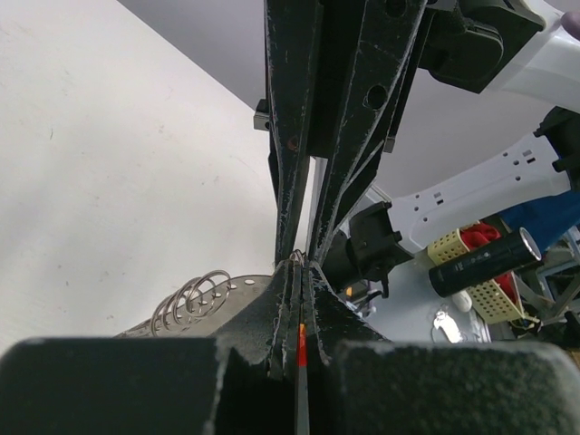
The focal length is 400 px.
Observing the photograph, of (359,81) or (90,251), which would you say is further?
(90,251)

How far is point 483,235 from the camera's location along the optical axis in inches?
38.48

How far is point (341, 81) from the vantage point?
16.1 centimetres

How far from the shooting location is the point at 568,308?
9.999ft

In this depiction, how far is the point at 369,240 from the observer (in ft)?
1.687

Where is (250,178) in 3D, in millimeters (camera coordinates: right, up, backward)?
(-58, 57, -591)

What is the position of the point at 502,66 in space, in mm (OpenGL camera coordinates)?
(150, 107, -271)

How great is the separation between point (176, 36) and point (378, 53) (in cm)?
57.4

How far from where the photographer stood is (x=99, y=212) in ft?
1.318

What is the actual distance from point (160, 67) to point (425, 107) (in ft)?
1.526

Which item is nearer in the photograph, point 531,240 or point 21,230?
point 21,230

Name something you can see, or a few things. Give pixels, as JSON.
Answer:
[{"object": "keyring", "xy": [301, 256]}]

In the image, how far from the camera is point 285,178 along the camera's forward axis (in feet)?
0.542

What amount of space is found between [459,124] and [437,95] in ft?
0.262

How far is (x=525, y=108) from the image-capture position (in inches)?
27.59

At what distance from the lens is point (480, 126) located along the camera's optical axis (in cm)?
73.7

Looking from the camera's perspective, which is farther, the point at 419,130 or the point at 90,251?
the point at 419,130

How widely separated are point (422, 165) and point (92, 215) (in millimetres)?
642
